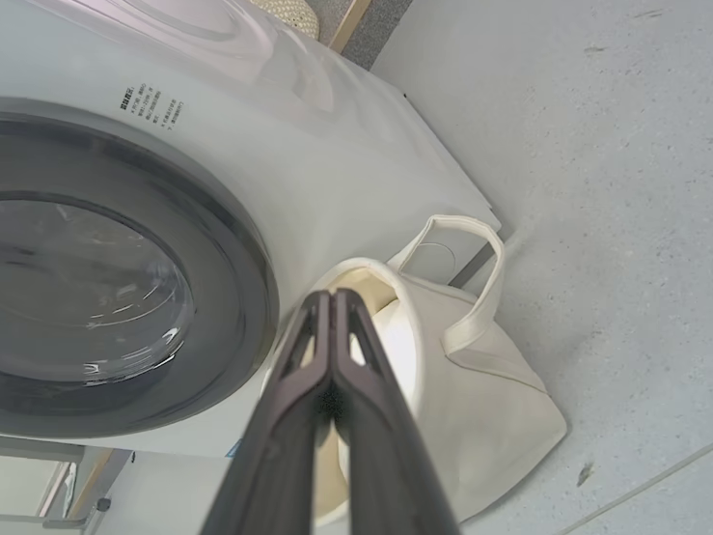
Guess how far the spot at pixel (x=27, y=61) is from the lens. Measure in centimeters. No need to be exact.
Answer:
34 centimeters, roughly.
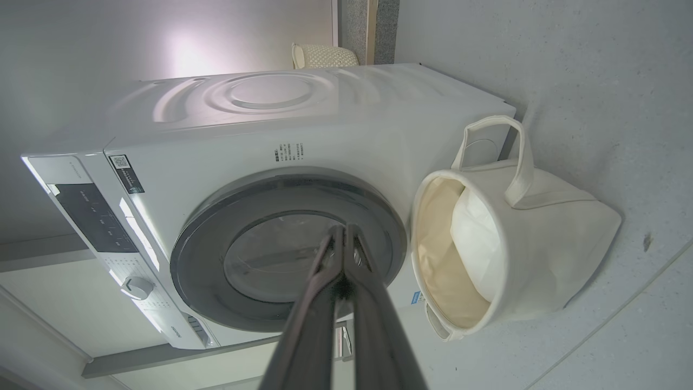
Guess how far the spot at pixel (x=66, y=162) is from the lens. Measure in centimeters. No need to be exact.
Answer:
36 centimeters, roughly.
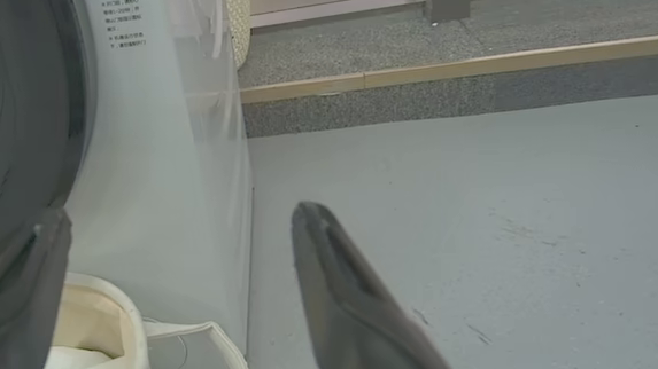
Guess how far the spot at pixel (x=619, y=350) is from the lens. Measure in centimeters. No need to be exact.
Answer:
73 centimeters, roughly.
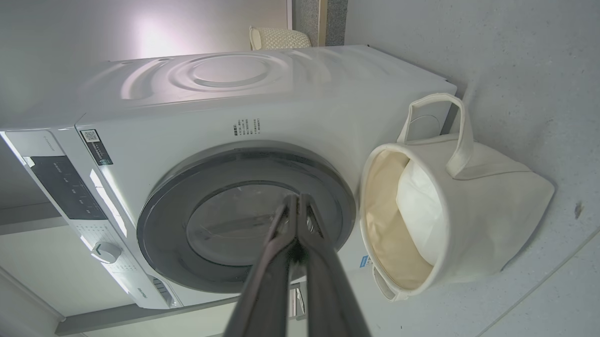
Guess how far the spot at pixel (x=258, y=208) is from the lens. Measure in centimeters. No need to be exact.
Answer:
57 centimeters, roughly.
